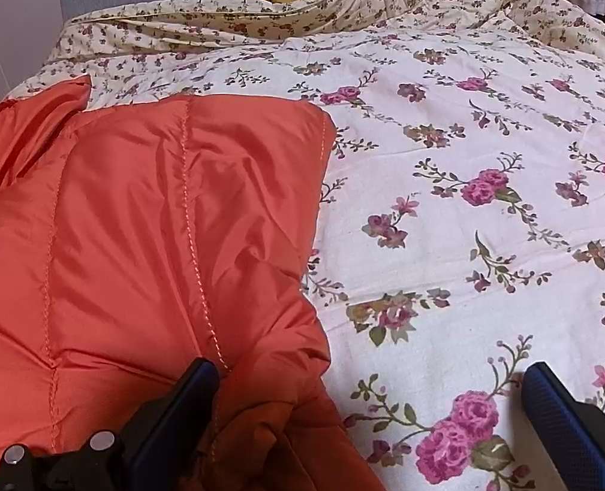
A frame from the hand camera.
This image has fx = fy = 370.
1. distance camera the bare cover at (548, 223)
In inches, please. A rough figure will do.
6 in
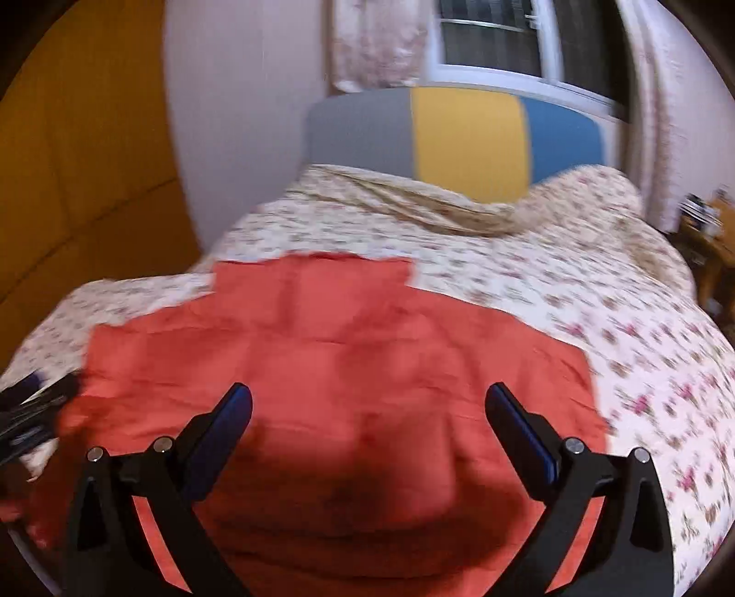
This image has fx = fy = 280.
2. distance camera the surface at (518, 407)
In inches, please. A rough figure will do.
3 in
